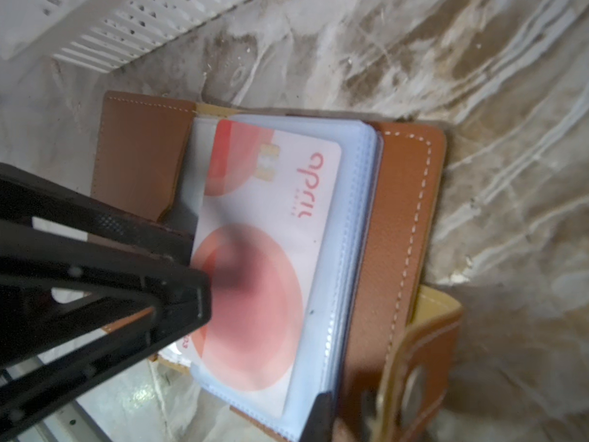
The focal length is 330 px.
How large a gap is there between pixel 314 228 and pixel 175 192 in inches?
2.86

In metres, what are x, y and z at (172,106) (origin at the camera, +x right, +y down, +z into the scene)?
(-0.049, -0.045, 0.147)

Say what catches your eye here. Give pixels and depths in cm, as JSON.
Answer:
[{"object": "card holder", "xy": [402, 216], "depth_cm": 8.7}]

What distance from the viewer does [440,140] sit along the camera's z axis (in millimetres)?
84

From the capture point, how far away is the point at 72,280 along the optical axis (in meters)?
0.089

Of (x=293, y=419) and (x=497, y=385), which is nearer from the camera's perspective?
(x=497, y=385)

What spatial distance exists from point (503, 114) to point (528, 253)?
3.4 centimetres

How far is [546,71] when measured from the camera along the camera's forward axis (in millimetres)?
73

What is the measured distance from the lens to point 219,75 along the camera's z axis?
0.485 feet

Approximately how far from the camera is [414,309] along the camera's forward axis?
0.282ft

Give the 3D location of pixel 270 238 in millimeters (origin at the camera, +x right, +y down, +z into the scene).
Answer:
(-7, 5, 109)

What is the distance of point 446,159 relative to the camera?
8.7cm

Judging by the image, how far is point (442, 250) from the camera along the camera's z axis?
0.086 meters

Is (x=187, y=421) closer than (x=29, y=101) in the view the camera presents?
Yes

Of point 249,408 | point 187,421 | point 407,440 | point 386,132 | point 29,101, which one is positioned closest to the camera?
point 407,440

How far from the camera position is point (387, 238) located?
8.9cm

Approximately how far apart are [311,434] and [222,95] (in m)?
0.124

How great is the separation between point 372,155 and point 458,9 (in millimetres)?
46
